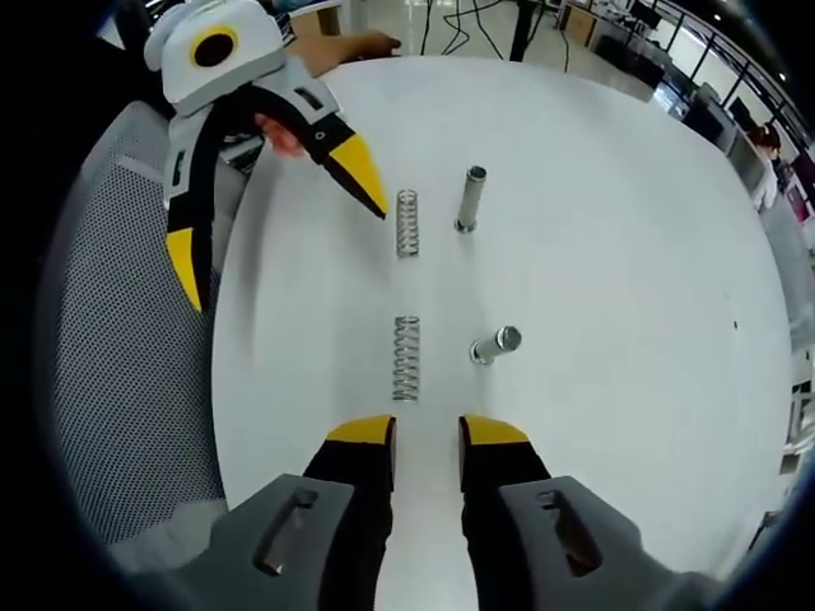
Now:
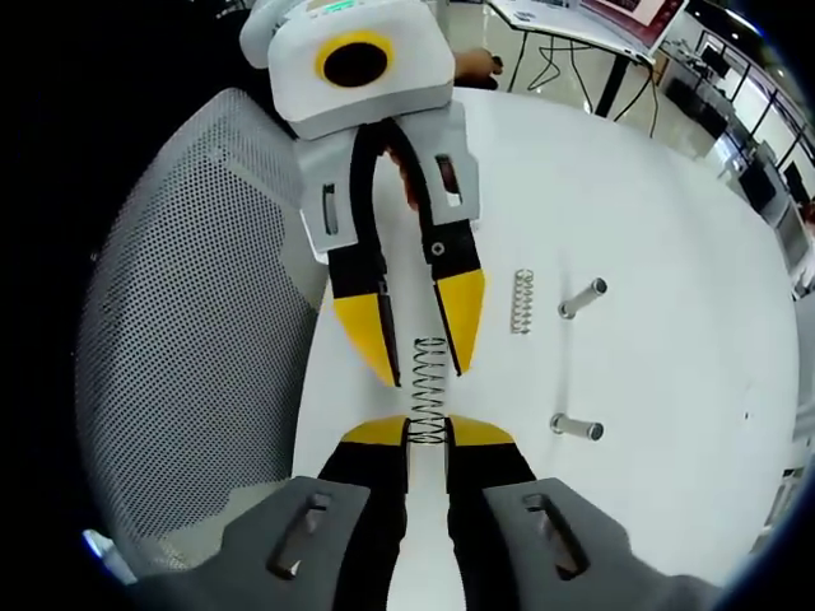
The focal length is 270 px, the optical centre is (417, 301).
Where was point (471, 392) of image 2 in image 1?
[362, 329]
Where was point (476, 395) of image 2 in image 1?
[369, 331]
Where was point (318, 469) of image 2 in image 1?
[233, 445]
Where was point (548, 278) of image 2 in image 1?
[437, 197]
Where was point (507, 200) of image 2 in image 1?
[389, 140]
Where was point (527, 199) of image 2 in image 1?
[412, 134]
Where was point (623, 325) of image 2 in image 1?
[542, 231]
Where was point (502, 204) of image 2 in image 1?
[384, 144]
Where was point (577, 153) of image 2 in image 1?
[471, 90]
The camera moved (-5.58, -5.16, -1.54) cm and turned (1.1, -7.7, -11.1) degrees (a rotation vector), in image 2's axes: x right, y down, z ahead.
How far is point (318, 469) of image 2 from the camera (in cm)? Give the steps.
Same point in image 1: (233, 445)
Lens distortion: too large to triangulate
Depth ≈ 17.7 cm
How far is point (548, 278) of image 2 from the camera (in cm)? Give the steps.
Same point in image 1: (437, 197)
Lens distortion: too large to triangulate
Depth ≈ 21.6 cm
